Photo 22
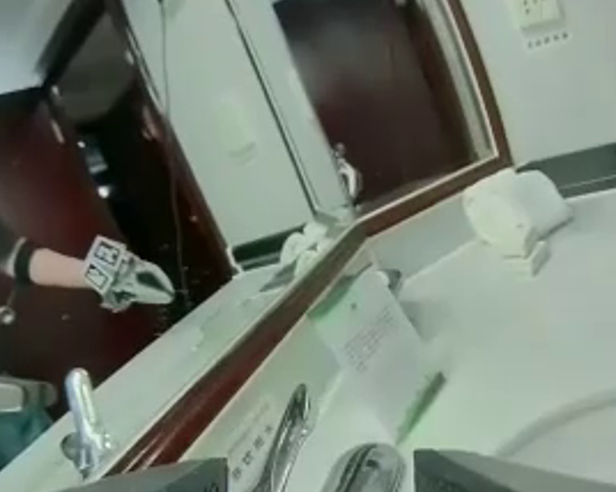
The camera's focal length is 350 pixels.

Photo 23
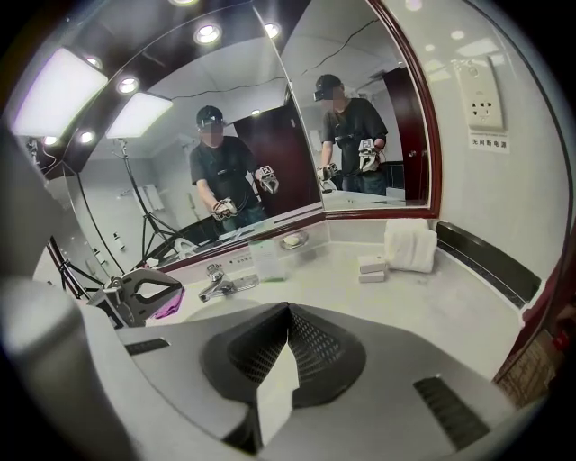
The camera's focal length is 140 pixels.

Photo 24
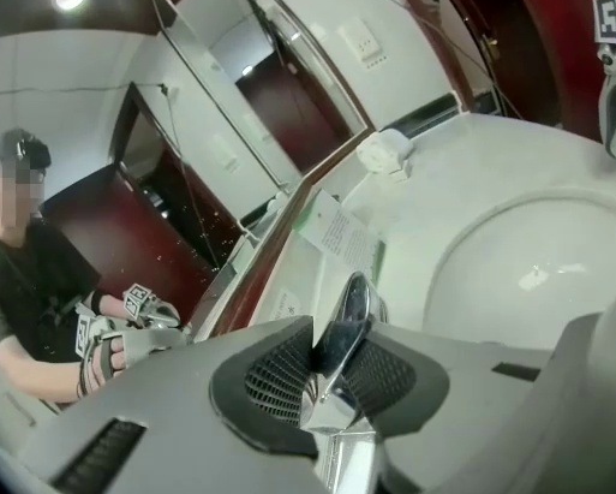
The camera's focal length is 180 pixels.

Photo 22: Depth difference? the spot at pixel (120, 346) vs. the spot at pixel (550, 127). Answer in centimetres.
80.6 cm
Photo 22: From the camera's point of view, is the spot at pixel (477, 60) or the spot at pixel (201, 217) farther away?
the spot at pixel (201, 217)
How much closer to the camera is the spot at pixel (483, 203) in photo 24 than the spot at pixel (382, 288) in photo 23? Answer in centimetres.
8.7 cm
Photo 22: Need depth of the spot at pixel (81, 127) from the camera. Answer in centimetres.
132.4 cm
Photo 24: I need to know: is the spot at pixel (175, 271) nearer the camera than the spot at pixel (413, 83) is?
no
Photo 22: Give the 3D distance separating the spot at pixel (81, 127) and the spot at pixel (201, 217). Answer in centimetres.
75.9 cm
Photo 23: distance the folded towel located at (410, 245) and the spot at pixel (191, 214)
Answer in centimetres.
237.1 cm
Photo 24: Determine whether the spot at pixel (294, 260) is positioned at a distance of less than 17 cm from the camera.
no
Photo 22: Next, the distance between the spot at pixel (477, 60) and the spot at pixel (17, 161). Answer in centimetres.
166.5 cm
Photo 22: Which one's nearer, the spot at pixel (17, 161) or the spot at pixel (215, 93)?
the spot at pixel (215, 93)
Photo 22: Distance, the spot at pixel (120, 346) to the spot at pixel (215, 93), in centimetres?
114.1 cm
